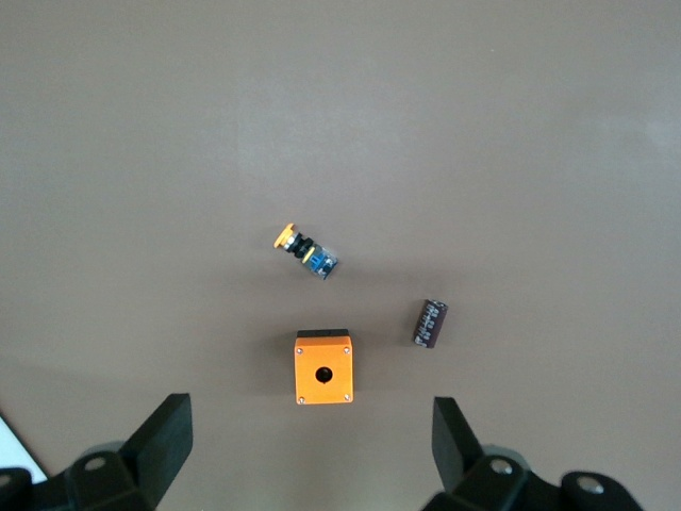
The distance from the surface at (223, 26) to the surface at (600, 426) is 77 cm.
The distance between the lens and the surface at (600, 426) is 62 cm.
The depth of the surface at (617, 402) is 61 cm.
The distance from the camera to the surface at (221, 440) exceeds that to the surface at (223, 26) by 8 cm.
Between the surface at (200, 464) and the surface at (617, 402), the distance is 62 cm.
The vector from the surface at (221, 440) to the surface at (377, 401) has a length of 23 cm.
